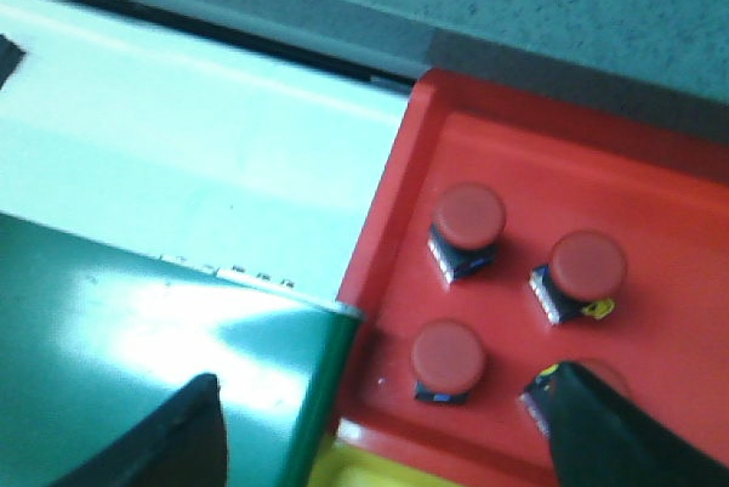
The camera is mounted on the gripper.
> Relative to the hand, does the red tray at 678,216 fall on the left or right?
right
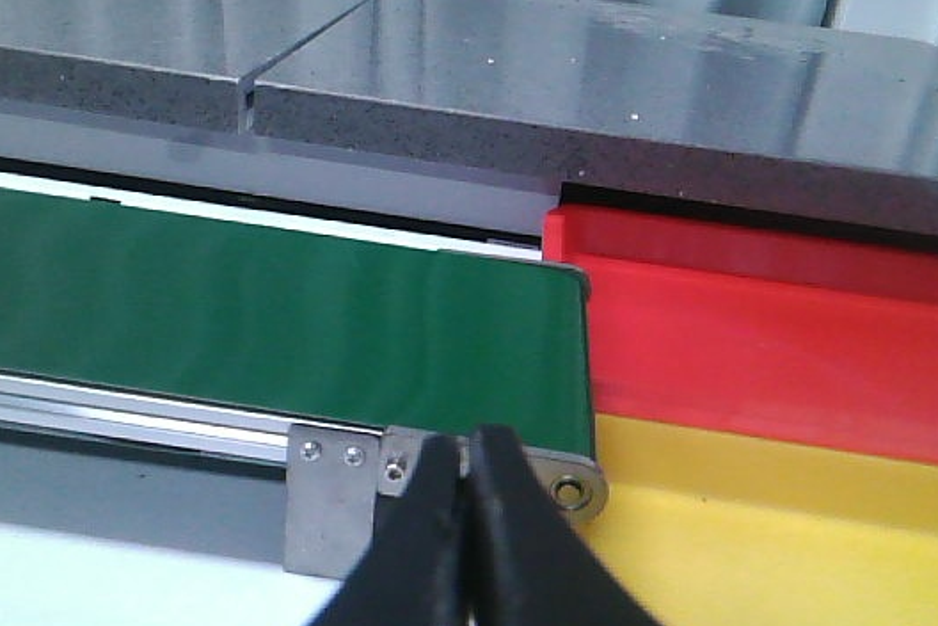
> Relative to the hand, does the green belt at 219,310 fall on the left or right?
left
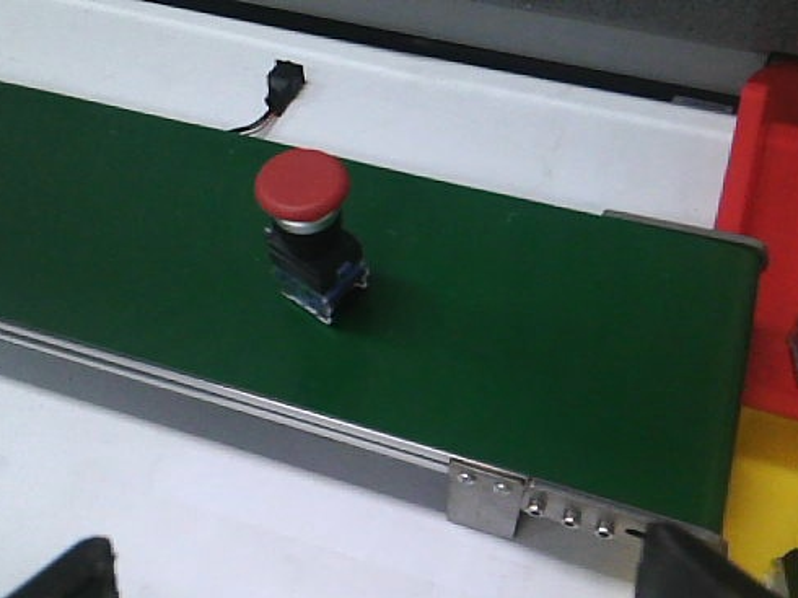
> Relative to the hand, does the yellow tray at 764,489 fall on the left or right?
right
